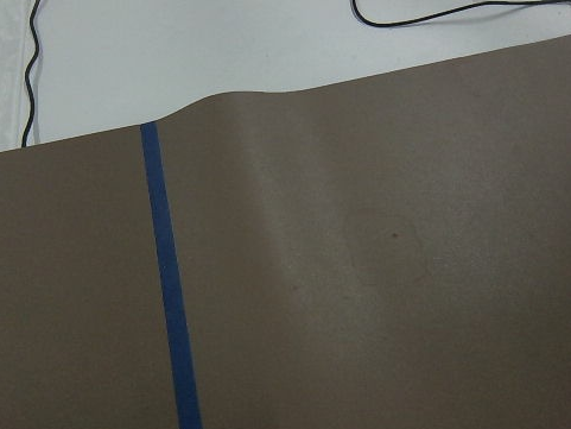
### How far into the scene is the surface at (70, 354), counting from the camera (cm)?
Around 26.7 cm.

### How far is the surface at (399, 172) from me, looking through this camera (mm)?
Around 317 mm.

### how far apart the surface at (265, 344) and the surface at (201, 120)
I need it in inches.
Around 5.8 in.

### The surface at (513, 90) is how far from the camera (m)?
Around 0.347 m.

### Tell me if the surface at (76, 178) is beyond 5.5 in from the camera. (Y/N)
Y.

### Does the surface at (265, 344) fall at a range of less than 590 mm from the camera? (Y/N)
Y.

